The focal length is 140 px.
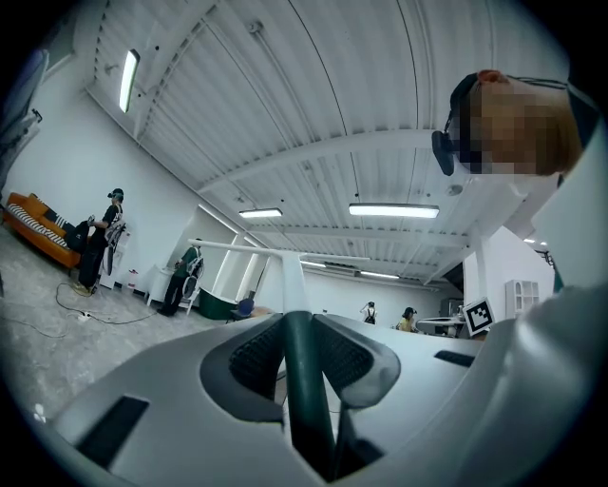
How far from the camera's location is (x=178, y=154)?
2022 millimetres

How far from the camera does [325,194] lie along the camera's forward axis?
88.33 inches

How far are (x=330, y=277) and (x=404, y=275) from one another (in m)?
2.827

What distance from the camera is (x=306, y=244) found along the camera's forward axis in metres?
4.665

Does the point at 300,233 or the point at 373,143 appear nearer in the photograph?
the point at 373,143

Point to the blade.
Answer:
[256,249]

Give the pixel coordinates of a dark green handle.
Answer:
(303, 381)

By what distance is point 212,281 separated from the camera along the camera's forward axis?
3730mm

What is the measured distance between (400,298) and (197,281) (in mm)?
6060

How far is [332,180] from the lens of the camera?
1935mm

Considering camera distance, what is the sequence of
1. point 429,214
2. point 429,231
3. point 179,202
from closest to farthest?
point 429,214 < point 429,231 < point 179,202

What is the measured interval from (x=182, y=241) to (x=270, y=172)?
272.7cm

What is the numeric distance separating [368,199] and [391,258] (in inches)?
98.57

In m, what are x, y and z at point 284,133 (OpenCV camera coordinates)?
(-0.192, -1.282, 1.433)

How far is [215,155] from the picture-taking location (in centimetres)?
196.3

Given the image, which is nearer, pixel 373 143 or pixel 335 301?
pixel 373 143

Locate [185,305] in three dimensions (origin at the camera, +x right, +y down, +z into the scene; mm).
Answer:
(-2580, 1400, 2560)

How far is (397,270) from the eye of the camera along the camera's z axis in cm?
385.4

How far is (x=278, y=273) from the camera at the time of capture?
249.01 inches
